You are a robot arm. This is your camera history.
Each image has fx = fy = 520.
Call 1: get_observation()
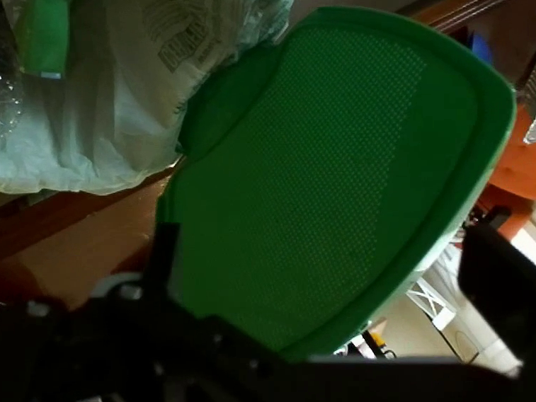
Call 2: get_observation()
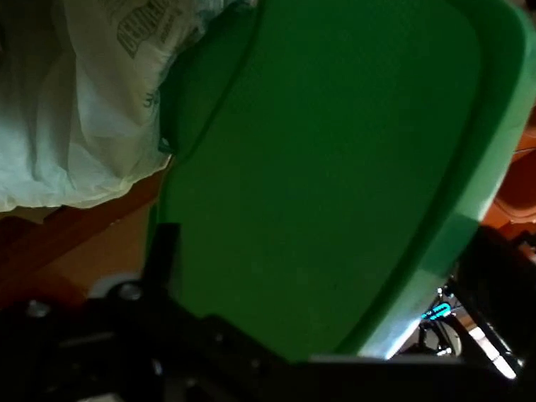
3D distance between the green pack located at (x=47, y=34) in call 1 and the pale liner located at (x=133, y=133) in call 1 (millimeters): 133
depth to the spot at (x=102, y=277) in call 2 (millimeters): 578
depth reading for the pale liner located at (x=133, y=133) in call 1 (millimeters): 384
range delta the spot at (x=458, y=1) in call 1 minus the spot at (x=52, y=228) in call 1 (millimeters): 84
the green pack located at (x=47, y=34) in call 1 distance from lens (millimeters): 256
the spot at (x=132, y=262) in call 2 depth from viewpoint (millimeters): 582
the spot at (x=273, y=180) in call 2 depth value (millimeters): 256
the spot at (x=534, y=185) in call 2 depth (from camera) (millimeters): 1558
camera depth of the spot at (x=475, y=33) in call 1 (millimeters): 611
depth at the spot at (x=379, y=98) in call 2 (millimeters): 198
